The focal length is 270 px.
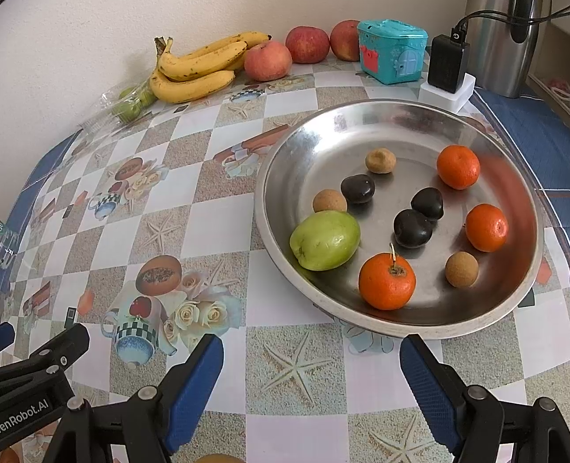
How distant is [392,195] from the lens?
8.57 inches

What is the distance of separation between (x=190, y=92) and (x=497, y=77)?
0.49 meters

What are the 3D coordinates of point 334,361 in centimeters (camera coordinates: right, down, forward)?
(3.1, 8.2, 15.6)

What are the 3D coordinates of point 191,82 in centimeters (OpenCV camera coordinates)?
(-15.6, -24.7, 37.8)

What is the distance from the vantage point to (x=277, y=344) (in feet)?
0.56

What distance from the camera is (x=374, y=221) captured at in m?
0.21

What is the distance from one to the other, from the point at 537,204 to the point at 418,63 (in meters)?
0.26

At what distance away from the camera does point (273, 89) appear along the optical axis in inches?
13.98

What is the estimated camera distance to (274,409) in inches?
5.73

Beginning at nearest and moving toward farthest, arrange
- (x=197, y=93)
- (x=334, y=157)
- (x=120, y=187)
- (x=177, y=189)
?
(x=334, y=157) → (x=177, y=189) → (x=120, y=187) → (x=197, y=93)

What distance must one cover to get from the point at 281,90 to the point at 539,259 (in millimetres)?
357

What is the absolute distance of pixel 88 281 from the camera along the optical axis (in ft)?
0.79

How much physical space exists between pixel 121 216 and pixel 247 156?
6.49 inches

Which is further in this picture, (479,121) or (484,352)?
(479,121)

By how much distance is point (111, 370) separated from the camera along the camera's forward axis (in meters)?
0.18

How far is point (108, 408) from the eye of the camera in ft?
0.20

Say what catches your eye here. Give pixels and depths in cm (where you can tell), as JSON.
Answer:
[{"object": "green fruit", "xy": [325, 239], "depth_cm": 16.6}, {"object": "big silver plate", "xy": [311, 139], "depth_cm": 24.5}, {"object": "steel jug", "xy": [503, 28]}, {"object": "black charger", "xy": [446, 62], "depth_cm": 22.1}, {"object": "bench", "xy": [302, 378], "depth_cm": 15.4}, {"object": "teal box", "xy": [393, 51], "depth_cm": 27.4}]

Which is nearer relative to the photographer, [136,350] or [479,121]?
[136,350]
